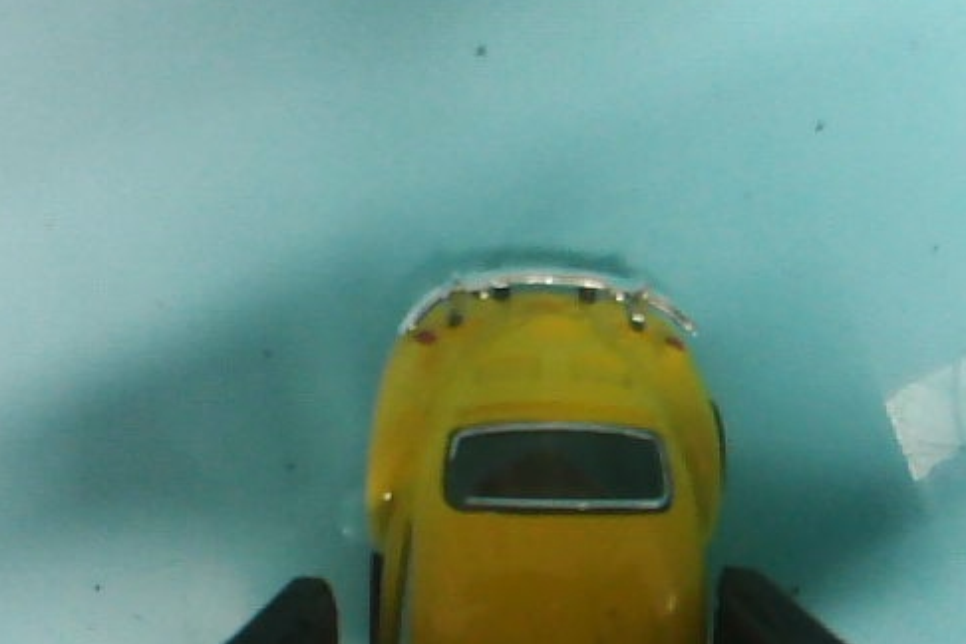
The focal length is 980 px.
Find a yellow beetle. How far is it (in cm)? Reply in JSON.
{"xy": [545, 482], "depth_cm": 10.8}
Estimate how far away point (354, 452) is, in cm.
14.1
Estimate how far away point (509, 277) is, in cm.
13.5
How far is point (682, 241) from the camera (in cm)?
14.0
